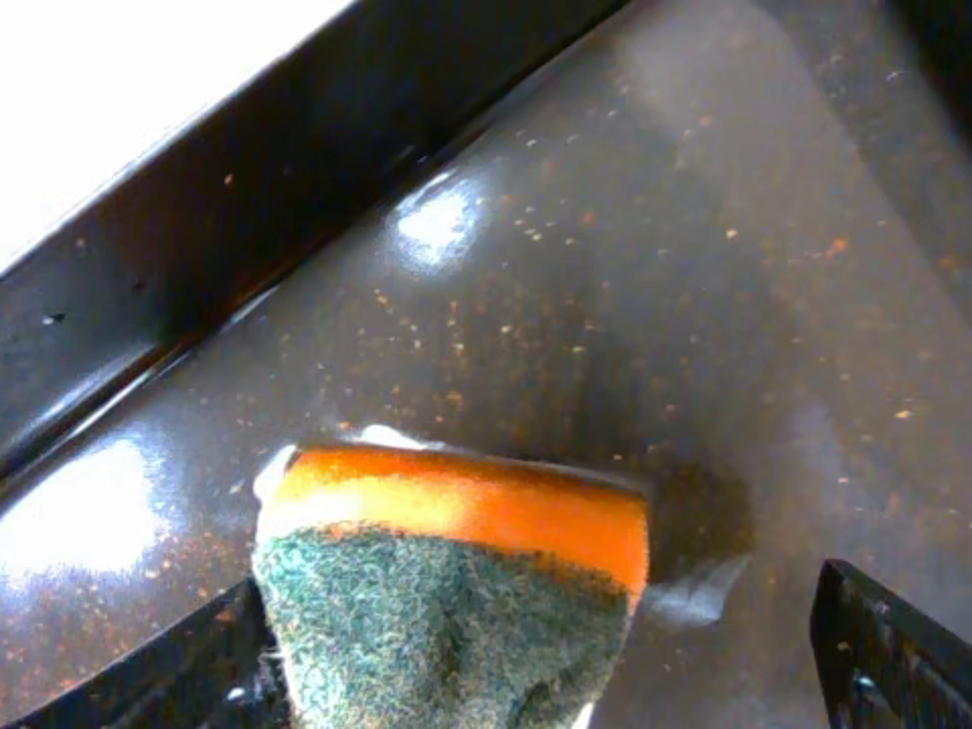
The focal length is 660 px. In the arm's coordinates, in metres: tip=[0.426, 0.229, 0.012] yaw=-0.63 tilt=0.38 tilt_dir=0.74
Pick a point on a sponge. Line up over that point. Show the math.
Sponge: pixel (450, 565)
Going straight down, the gripper lands at: (555, 599)
Gap right in the picture ≈ -0.014 m
Gap up in the picture ≈ 0.009 m
Picture right, in the arm's axes = (cos(yaw), sin(yaw)) = (cos(-0.63), sin(-0.63)) = (0.808, -0.589)
Picture up, in the arm's axes = (-sin(yaw), cos(yaw)) = (0.589, 0.808)
Move = gap right × picture right + gap up × picture up = -0.014 × (0.808, -0.589) + 0.009 × (0.589, 0.808) = (-0.006, 0.016) m
New position = tip + move = (0.426, 0.229) + (-0.006, 0.016) = (0.420, 0.245) m
Length of the move = √((-0.006)² + 0.016²) = 0.017 m
Lined up already (within 0.02 m)? 0.017 < 0.02, so yes
